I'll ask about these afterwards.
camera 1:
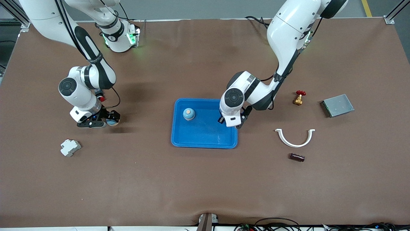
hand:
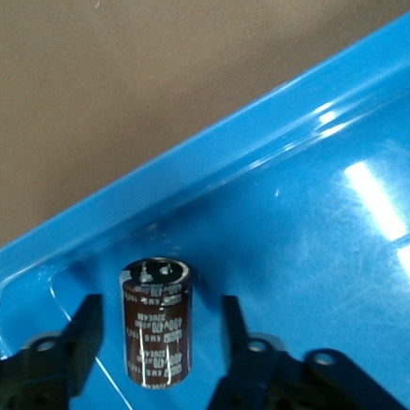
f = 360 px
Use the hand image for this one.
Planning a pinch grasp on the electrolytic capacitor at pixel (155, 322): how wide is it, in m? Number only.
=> 0.025
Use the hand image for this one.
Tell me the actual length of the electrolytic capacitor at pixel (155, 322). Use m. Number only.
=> 0.051
